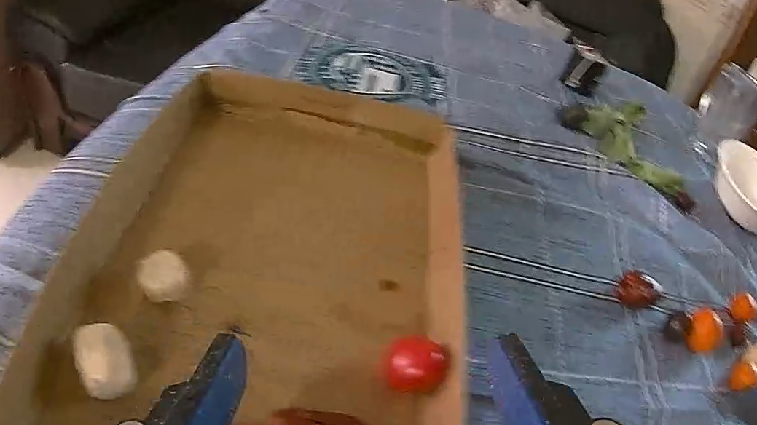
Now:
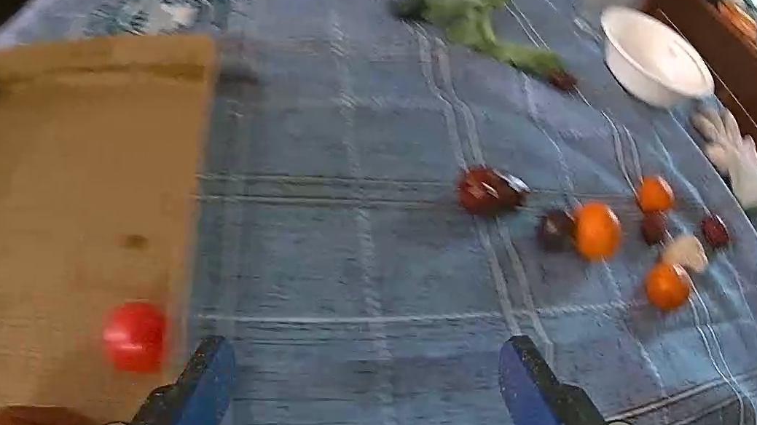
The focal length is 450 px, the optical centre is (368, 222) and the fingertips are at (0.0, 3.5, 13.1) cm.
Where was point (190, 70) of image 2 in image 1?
[417, 143]
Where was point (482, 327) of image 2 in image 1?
[627, 390]
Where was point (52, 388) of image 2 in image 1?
[319, 397]
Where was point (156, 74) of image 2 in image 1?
[383, 137]
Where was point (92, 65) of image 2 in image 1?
[326, 114]
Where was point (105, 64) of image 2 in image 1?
[340, 117]
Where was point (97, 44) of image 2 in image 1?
[334, 97]
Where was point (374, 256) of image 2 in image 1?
[562, 327]
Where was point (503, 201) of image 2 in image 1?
[648, 300]
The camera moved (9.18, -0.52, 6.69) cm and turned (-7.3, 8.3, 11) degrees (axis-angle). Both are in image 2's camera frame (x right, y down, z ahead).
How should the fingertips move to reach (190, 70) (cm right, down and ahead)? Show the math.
Match in image 1: (417, 143)
Lens distortion: too large to triangulate
Estimated depth ≈ 27.4 cm
Right of the camera ≈ -12.0 cm
Down from the camera ≈ -10.2 cm
Offset = (right, down, depth) − fingertips = (-12.0, -10.2, 27.4) − (0.0, 3.5, 13.1) = (-12.0, -13.7, 14.3) cm
Between the fingers? no
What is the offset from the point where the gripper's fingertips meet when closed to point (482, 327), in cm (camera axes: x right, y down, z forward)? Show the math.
Match in image 1: (627, 390)
Lens distortion: too large to triangulate
Estimated depth ≈ 21.3 cm
Right of the camera ≈ 5.7 cm
Down from the camera ≈ 5.2 cm
Offset = (right, down, depth) − fingertips = (5.7, 5.2, 21.3) − (0.0, 3.5, 13.1) = (5.7, 1.7, 8.2) cm
Between the fingers? no
